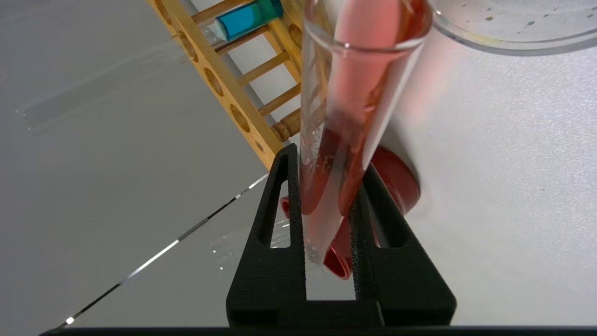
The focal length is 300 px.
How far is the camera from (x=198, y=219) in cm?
39.6

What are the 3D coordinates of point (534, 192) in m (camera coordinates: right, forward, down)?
(0.129, 0.161, 0.015)

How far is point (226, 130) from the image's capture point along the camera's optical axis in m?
0.415

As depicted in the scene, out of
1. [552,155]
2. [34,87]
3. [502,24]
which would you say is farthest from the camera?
[34,87]

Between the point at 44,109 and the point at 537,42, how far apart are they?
46.1cm

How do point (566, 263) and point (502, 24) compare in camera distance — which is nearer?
point (502, 24)

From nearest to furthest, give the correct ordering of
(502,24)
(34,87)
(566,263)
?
(502,24) < (566,263) < (34,87)

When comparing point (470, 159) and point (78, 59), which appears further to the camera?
point (78, 59)

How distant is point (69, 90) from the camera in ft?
1.200

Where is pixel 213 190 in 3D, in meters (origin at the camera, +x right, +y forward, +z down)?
(-0.110, 0.404, 0.033)

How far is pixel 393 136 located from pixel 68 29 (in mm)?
411

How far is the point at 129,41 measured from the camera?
389mm

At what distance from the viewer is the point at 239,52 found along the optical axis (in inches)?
14.74

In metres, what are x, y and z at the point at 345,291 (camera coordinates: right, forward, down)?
(0.074, 0.439, 0.184)

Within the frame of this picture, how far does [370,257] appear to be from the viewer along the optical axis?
0.079 meters

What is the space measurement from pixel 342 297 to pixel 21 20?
543 mm

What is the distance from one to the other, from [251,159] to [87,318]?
0.897 ft

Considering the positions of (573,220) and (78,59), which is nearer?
(573,220)

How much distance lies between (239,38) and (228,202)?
0.771ft

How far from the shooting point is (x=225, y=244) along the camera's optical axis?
0.402 metres

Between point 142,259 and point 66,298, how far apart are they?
0.089 metres

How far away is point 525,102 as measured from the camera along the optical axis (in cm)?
13.7

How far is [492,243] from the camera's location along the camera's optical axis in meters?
0.213
